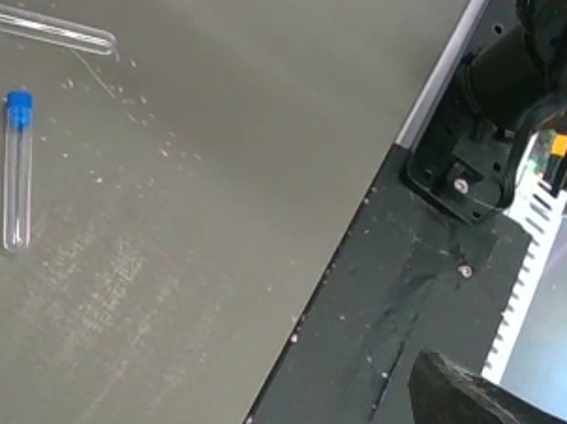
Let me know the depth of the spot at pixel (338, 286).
around 42.9 cm
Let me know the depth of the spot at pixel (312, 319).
around 41.4 cm
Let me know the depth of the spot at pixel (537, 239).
around 50.8 cm
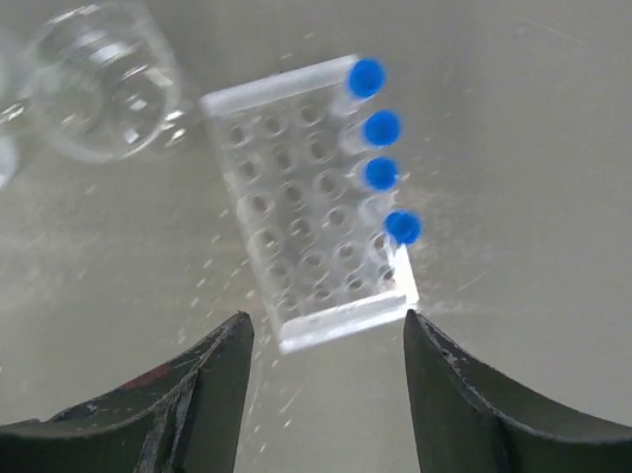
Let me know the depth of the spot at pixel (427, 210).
around 26.9 cm
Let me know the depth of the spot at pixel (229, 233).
around 26.7 cm
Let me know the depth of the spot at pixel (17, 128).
around 25.6 cm
